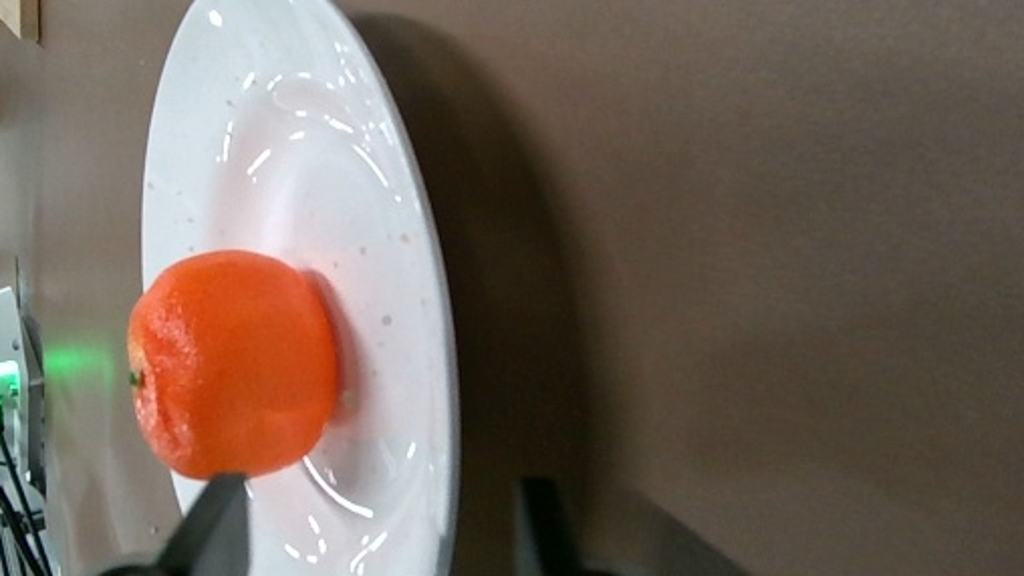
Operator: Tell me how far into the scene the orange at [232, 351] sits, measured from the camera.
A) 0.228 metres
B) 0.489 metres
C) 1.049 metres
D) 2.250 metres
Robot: A
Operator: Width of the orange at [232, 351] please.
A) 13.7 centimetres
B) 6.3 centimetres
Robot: B
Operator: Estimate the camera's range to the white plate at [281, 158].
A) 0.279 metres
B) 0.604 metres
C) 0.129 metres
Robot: A
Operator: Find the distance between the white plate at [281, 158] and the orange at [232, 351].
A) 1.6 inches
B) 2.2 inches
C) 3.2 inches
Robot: C
